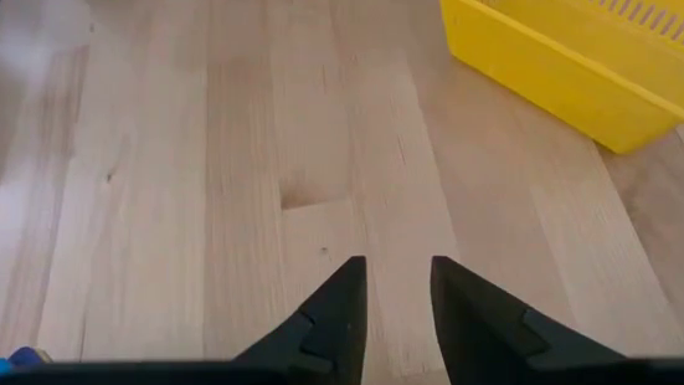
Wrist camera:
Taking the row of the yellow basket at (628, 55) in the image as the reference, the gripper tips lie below it.
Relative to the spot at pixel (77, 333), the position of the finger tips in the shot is higher.
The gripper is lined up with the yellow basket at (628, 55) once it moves 16 cm right and 6 cm up.
